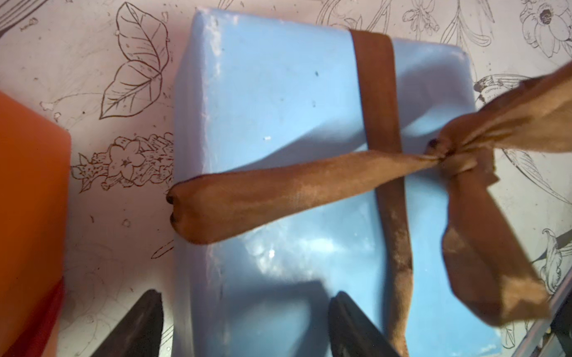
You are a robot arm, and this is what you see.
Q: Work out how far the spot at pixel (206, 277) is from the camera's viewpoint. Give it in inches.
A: 3.4
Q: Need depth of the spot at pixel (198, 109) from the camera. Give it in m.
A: 0.087
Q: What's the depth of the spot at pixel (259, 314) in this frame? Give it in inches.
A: 3.6
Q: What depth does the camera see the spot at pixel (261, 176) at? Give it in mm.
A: 90
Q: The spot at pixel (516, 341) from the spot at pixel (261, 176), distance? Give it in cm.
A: 29.1
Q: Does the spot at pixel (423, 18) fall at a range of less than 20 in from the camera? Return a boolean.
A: true
